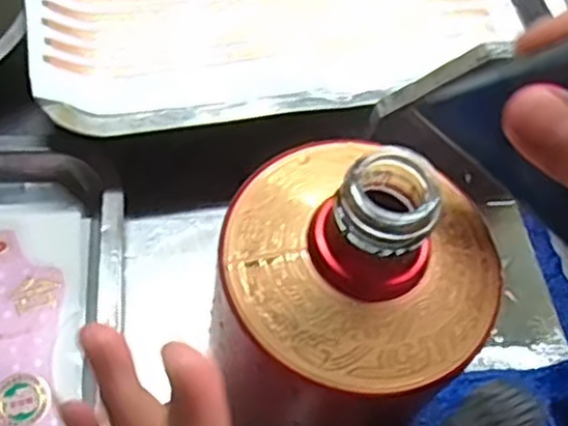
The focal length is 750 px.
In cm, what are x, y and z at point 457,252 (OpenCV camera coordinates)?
(4.9, 1.1, 21.5)

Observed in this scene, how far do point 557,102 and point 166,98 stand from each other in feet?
0.762

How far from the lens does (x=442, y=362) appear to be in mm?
202

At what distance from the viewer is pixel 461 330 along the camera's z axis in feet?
0.679

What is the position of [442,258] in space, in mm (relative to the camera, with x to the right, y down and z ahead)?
(44, 13, 212)

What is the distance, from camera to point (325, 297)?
0.203 m

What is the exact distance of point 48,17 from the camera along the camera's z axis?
1.275ft

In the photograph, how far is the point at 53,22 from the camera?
1.272ft

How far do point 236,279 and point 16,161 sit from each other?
23.8cm

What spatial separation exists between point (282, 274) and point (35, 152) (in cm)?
24.1

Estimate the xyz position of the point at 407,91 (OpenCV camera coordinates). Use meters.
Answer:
(0.057, -0.056, 0.350)

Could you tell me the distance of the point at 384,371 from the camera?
198 mm

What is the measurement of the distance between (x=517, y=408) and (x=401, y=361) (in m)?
0.031

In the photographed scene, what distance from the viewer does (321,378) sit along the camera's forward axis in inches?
7.73

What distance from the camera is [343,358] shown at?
0.198 meters

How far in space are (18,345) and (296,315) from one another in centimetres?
21.0

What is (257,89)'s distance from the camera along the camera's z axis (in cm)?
40.0

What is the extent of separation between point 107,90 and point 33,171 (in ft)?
0.214
